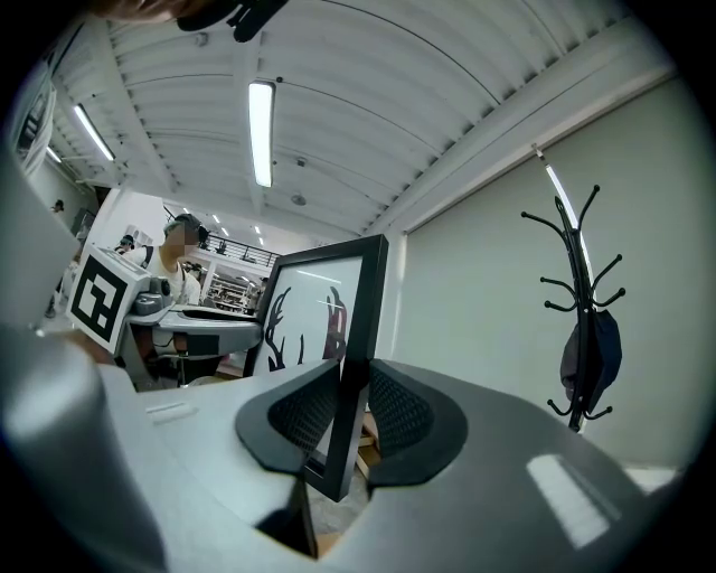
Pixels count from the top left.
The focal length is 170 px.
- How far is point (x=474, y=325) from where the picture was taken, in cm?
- About 106.9 cm
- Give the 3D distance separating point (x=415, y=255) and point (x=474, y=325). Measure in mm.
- About 1124 mm
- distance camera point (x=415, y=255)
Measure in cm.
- About 198.4 cm
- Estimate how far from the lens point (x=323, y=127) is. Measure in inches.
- About 50.4 in
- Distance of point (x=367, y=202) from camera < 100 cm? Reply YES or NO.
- NO
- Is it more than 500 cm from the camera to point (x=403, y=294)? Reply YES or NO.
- NO
